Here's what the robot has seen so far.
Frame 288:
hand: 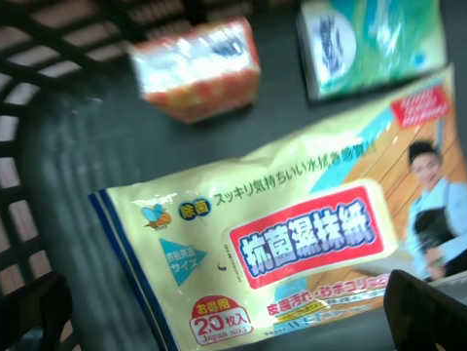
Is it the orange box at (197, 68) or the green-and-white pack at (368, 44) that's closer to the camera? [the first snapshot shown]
orange box
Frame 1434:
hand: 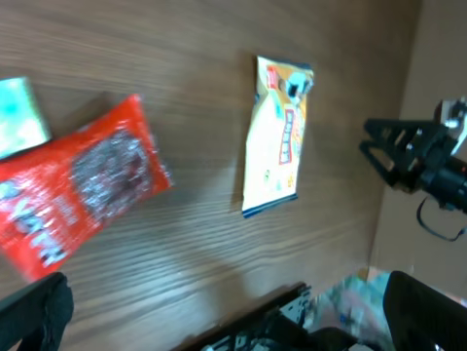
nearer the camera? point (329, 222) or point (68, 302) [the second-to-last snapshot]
point (68, 302)
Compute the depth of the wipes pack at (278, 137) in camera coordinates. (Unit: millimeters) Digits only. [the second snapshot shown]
461
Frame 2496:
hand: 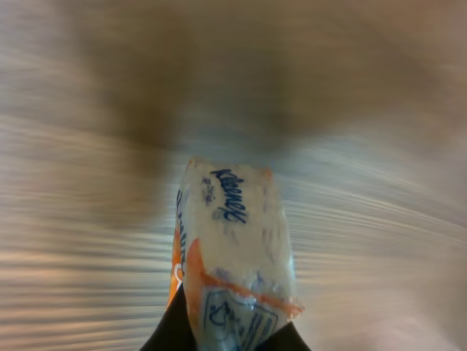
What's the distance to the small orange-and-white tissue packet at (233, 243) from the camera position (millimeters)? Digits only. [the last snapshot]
70
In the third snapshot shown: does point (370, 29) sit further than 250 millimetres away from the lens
No
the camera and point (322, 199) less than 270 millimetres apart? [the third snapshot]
Yes
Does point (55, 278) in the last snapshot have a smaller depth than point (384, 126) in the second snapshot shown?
Yes
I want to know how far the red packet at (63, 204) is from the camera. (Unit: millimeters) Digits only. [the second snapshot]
259
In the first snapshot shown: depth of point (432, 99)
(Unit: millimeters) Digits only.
174
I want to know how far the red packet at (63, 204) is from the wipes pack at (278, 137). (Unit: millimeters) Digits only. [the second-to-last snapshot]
301
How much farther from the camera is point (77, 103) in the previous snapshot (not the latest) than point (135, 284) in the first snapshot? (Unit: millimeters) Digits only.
84
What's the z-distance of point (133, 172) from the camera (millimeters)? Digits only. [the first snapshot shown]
217
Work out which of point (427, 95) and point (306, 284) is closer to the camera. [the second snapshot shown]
point (306, 284)
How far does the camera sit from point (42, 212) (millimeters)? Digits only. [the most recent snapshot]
106
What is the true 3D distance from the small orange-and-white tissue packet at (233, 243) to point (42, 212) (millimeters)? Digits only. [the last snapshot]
75
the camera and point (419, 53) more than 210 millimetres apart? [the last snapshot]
No
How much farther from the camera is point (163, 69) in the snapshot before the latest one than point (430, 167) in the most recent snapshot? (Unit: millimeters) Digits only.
130
